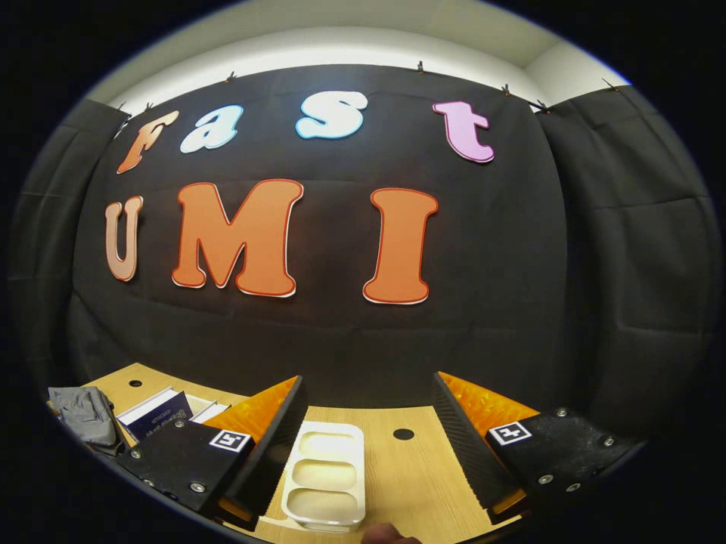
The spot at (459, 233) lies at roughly 59 centimeters from the camera.
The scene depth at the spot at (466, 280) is 60 centimeters.
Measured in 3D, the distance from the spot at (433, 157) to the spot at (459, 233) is 25 centimeters.
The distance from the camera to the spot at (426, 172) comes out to 58 centimeters.
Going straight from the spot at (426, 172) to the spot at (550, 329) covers 70 centimeters.
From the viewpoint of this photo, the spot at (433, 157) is 58 centimeters away.
